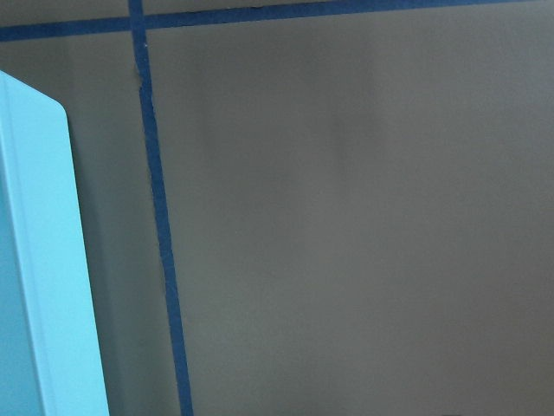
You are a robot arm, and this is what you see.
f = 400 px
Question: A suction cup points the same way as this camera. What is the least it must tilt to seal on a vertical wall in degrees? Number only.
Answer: 83

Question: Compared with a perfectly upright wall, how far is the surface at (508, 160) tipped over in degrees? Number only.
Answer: 90

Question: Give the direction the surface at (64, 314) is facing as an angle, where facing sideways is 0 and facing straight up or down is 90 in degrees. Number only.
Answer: 5

